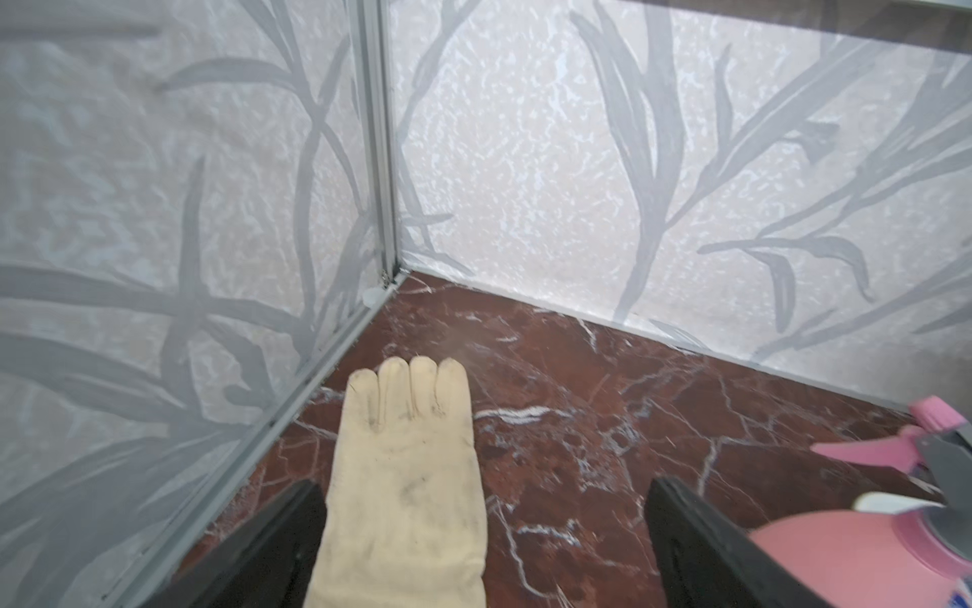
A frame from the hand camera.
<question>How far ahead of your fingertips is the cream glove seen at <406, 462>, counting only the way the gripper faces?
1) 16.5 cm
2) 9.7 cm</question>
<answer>1</answer>
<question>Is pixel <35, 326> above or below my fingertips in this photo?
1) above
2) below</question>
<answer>1</answer>
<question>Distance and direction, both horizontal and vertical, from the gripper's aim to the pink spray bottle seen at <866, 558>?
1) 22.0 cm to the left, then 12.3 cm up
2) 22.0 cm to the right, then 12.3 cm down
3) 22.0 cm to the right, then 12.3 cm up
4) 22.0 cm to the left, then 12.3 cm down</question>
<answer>2</answer>
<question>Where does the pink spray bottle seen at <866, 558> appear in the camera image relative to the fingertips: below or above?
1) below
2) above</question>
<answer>1</answer>
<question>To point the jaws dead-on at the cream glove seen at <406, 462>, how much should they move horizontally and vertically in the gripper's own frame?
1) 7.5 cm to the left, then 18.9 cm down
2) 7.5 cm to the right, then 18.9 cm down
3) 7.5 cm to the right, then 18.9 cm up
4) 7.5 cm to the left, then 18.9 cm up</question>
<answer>1</answer>
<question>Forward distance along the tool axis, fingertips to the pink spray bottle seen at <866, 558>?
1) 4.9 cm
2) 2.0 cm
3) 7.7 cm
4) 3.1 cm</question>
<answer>1</answer>
